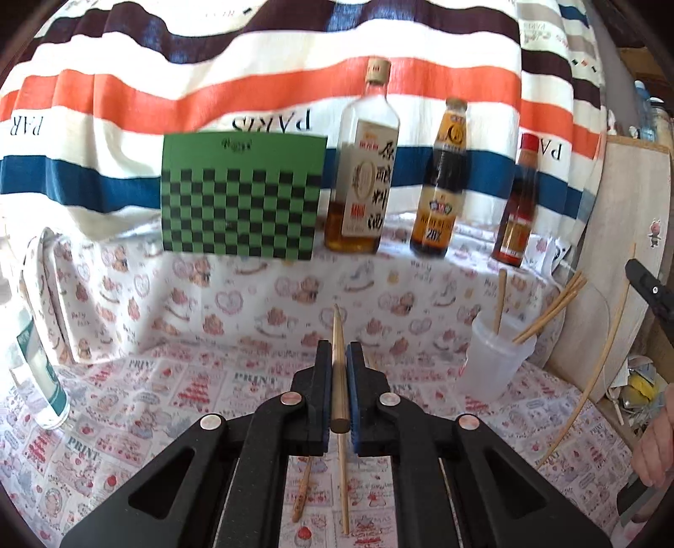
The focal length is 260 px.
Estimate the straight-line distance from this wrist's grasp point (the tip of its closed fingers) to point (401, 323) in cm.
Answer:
24.4

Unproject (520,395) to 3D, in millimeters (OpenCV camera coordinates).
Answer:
(285, 175, 293)

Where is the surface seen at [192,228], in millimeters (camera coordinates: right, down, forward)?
(-152, -56, 241)

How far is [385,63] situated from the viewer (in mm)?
227

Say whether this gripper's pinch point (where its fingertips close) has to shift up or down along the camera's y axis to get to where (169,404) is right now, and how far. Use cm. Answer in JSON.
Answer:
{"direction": "down", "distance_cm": 10.1}

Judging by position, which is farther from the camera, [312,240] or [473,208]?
[473,208]

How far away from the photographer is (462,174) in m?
0.313

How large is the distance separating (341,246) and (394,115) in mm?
179

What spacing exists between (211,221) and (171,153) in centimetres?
8.8

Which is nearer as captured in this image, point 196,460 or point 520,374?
point 196,460

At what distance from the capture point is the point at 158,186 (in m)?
0.274

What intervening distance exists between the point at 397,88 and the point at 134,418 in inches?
20.27

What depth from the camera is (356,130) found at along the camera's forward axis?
0.826 ft

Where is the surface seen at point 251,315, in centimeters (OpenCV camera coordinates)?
(-10.4, 4.3, 30.8)

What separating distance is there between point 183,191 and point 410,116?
1.002ft

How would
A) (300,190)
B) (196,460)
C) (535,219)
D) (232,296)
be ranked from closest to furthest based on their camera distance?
(196,460)
(300,190)
(232,296)
(535,219)

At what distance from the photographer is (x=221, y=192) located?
0.754 feet

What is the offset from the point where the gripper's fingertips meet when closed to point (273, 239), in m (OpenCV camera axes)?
(-0.064, -0.078, 0.130)

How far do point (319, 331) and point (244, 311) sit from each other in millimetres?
101

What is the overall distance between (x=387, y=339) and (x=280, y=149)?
282 millimetres

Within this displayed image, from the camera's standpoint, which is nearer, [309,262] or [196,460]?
[196,460]

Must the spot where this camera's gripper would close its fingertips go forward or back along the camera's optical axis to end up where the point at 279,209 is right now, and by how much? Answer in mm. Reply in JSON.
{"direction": "forward", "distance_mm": 116}

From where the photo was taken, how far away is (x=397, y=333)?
0.361 m

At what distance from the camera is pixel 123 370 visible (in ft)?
0.847

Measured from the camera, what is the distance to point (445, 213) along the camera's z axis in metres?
0.330

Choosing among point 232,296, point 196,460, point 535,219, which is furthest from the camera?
point 535,219

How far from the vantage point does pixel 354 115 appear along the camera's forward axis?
25.0 cm
